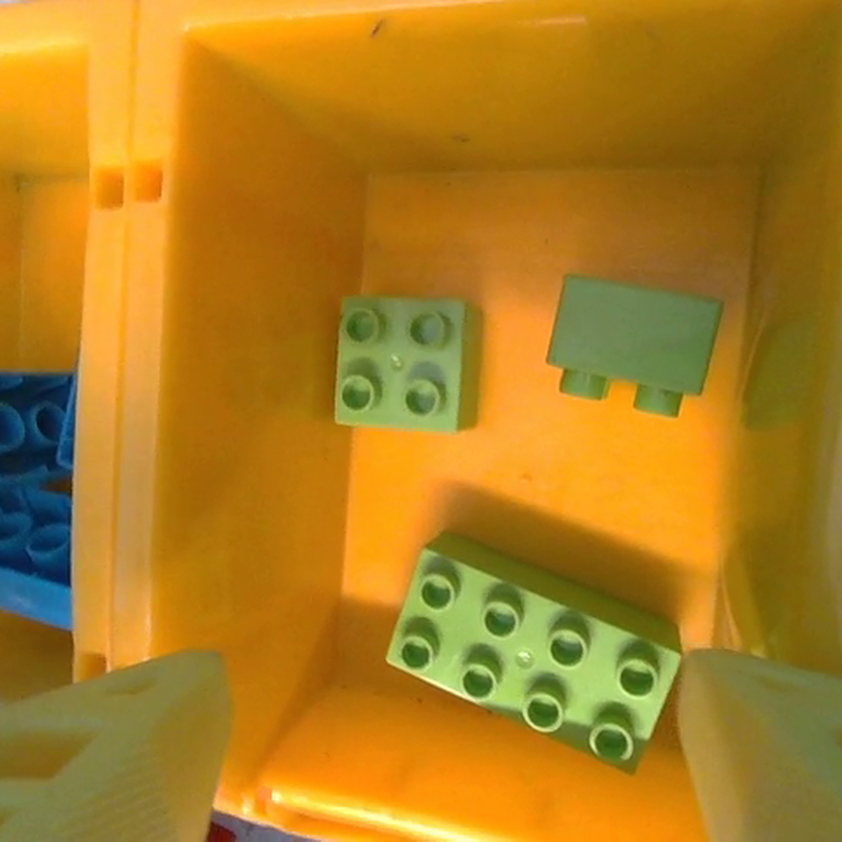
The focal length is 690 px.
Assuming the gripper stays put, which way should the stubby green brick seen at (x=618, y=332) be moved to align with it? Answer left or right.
left

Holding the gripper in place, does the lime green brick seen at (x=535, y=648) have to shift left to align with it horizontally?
yep

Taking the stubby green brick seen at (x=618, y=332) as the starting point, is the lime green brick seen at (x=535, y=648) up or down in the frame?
down

